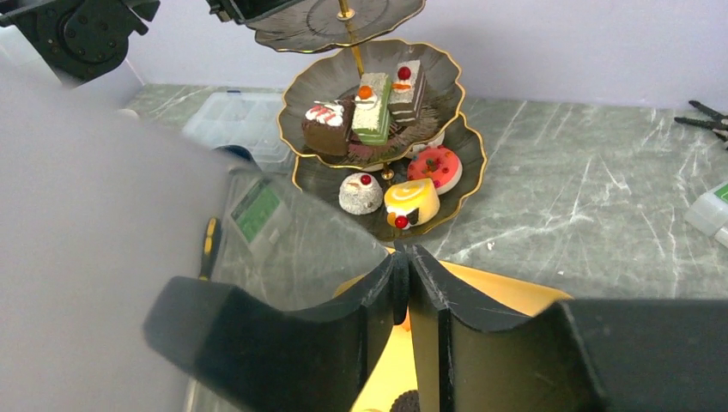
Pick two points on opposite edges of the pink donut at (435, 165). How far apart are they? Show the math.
Real size: about 6.5 cm
Edge pixels: (413, 157), (458, 179)
Size in the image = sqrt((458 - 413)^2 + (179 - 157)^2) = 50 px
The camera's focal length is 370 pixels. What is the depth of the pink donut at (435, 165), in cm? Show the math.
Depth = focal length * real size / size in the image = 370 * 6.5 / 50 = 48.1 cm
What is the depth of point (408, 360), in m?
0.365
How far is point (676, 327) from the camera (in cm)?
3.6
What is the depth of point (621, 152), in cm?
46.3
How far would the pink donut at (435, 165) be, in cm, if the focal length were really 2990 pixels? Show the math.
Depth = focal length * real size / size in the image = 2990 * 6.5 / 50 = 388.7 cm
